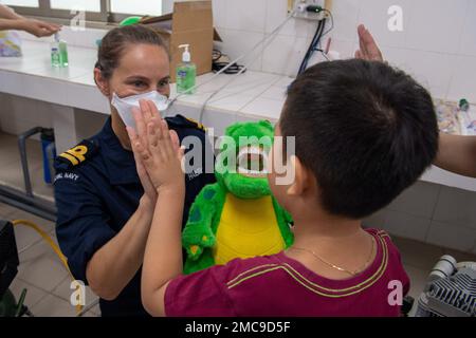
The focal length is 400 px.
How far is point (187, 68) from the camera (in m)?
1.980
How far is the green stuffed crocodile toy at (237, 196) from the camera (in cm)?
97.9
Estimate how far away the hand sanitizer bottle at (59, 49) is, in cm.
231.8
